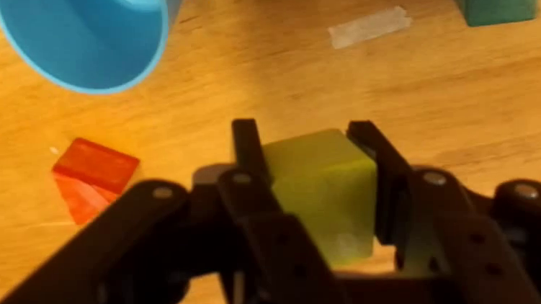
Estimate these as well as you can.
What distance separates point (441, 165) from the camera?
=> Approximately 35.3 centimetres.
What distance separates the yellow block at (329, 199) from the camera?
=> Approximately 14.5 centimetres.
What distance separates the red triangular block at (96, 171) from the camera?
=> Approximately 36.7 centimetres.
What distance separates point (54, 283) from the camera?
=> Approximately 8.9 centimetres.
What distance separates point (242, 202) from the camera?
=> Approximately 11.7 centimetres.
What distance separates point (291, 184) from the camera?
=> Approximately 14.1 centimetres.
